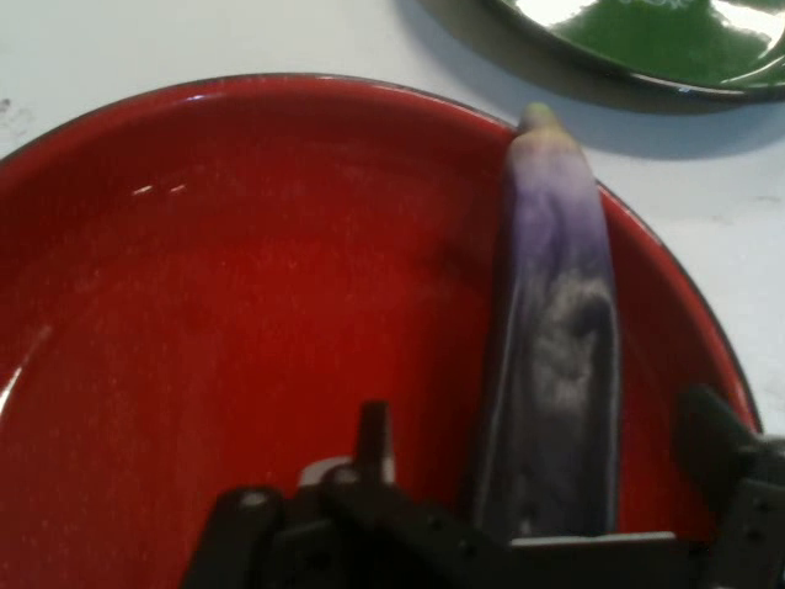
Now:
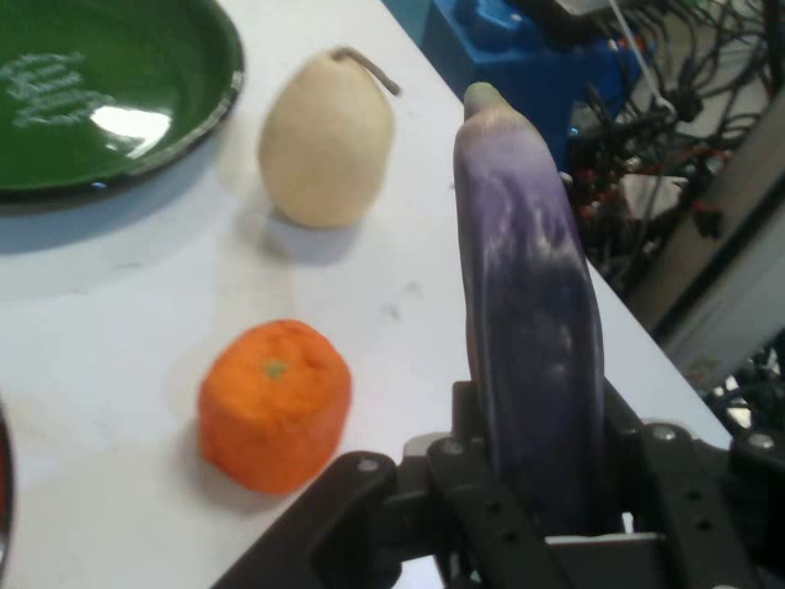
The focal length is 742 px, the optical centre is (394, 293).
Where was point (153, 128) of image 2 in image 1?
[770, 32]
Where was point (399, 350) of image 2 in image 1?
out of view
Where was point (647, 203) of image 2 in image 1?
out of view
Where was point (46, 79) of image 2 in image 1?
out of view
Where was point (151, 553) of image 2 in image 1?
out of view
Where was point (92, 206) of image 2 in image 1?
[716, 116]
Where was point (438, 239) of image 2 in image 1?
out of view
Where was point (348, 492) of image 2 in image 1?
on the gripper
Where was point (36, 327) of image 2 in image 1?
[680, 254]
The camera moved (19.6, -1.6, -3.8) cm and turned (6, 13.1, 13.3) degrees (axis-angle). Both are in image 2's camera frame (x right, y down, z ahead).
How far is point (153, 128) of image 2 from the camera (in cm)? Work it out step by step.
Match in image 1: (770, 32)
Lens distortion: small
Without the rotation = (770, 32) rotated by (-6, -13.1, -13.3) degrees = (516, 80)
Parallax in x = 516 - 153 = 363 px
Pixels from centre = 516 - 394 = 122 px
Depth = (focal length · move right - pixels from centre · move ahead) / parallax = (742 · 19.6 - 122 · (-3.8)) / 363 = (14543.2 - (-463.6)) / 363 = 15006.8 / 363 = 41.3 cm
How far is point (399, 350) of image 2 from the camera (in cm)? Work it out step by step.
Match in image 1: out of view, so can't triangulate
Depth ≈ 36.3 cm
